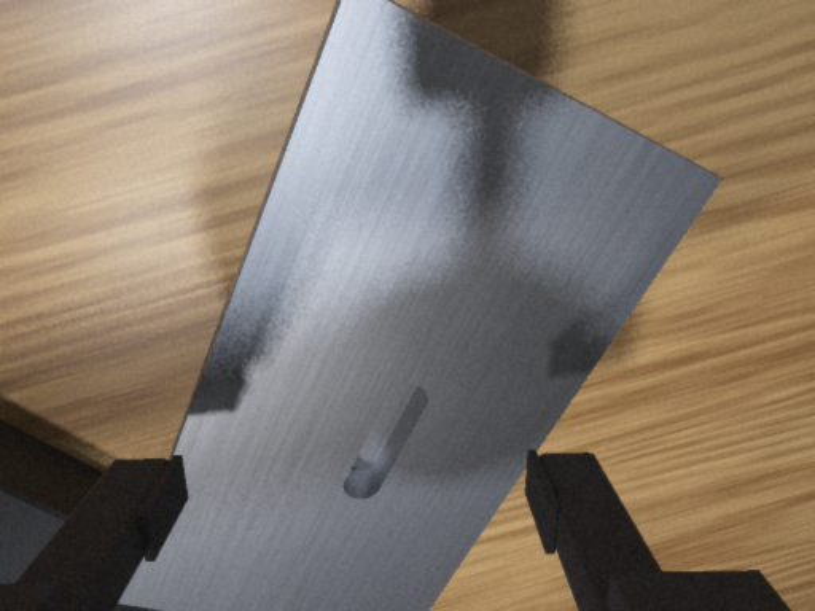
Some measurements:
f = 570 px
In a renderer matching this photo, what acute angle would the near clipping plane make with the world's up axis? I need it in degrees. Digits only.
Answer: 62
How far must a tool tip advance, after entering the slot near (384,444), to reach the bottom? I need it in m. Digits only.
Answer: 0.013
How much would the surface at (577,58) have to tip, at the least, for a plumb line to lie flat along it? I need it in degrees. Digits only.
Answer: 90
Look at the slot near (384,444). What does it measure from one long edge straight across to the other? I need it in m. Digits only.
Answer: 0.011
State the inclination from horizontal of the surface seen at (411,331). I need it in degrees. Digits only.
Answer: 0
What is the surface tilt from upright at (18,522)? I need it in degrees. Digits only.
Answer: 90
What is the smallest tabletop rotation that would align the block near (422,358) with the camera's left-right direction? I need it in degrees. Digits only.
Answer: 65
